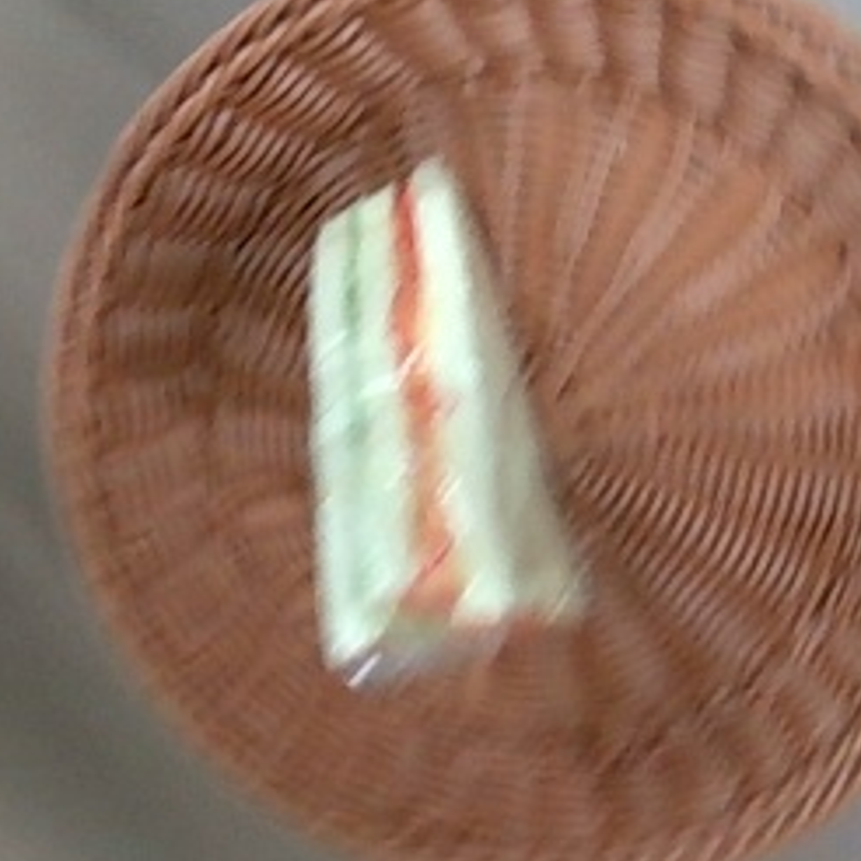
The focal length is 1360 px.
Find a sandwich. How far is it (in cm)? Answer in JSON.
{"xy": [428, 428], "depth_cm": 36.4}
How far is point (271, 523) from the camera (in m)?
0.466
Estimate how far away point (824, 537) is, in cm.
43.5
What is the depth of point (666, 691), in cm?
45.6
